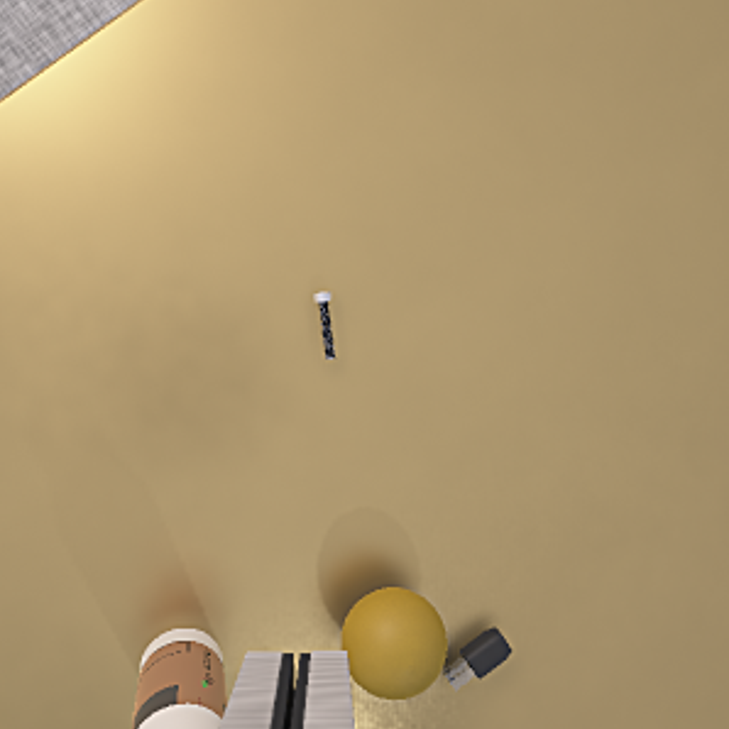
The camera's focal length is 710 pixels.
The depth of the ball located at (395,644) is 34.5 cm.
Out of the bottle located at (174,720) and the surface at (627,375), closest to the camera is the bottle located at (174,720).
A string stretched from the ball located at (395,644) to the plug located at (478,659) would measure 8.1 cm.
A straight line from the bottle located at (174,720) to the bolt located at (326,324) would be 19.8 cm long.
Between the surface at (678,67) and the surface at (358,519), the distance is 31.8 cm.
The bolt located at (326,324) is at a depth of 37.3 cm.
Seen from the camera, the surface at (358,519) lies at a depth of 39.2 cm.
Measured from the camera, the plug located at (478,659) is 40.0 cm away.
